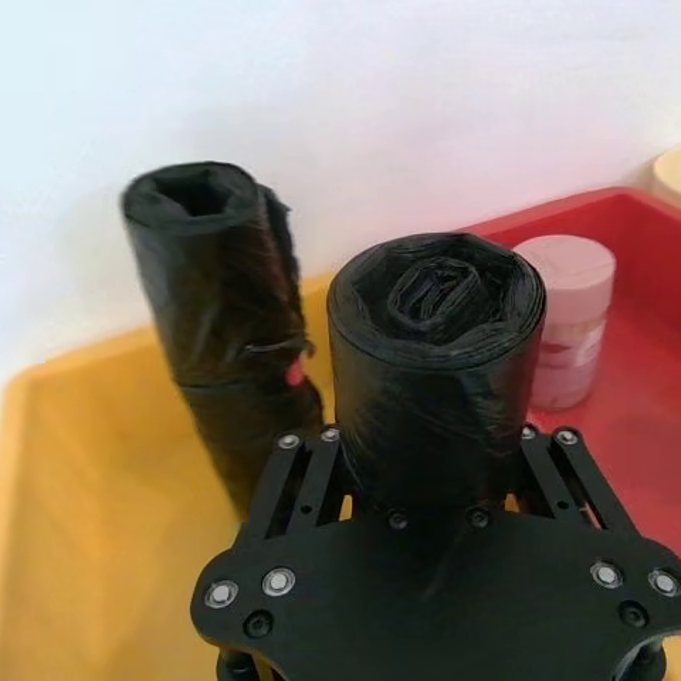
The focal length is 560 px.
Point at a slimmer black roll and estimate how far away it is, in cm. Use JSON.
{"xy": [454, 396], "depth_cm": 10.9}
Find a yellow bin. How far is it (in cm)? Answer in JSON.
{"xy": [107, 518], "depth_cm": 26.2}
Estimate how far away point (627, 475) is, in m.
0.28
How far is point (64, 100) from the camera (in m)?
0.21
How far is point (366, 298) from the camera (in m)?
0.12
